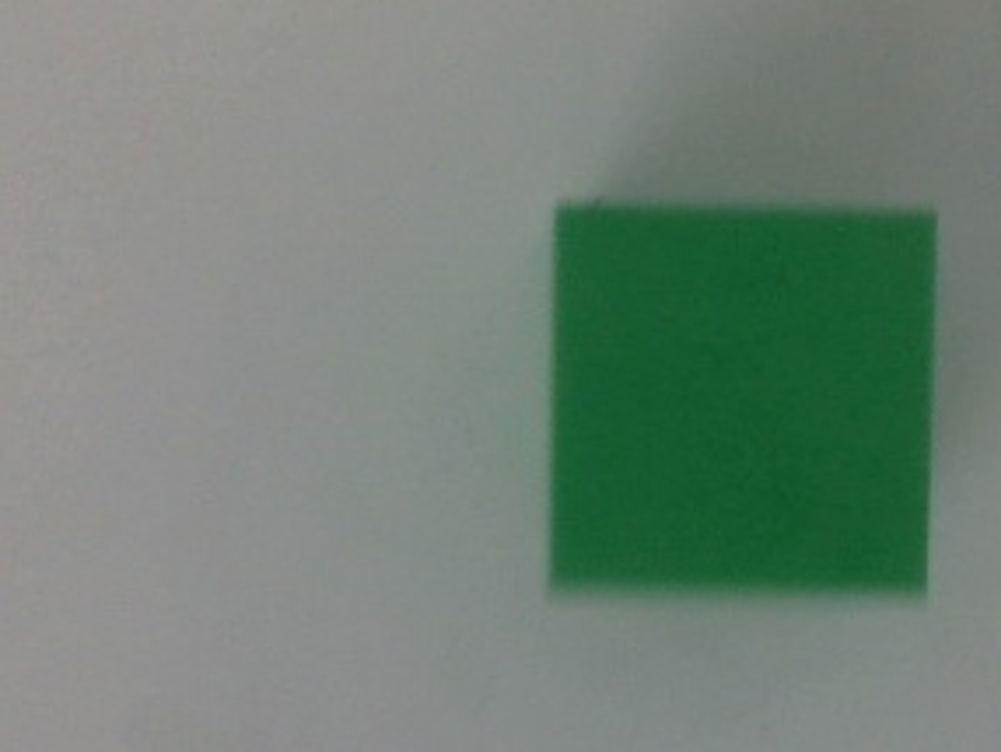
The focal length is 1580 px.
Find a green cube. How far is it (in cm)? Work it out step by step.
Pixel: (747, 313)
Opposite edges: (739, 585), (745, 210)
Span in the image = sqrt((745 - 739)^2 + (585 - 210)^2) = 375 px
Actual span ≈ 4.6 cm
Distance from the camera = focal length * actual span / span in the image = 1580 * 4.6 / 375 = 19.4 cm
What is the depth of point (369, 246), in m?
0.247
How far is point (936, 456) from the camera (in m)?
0.253
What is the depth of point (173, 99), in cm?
24.4
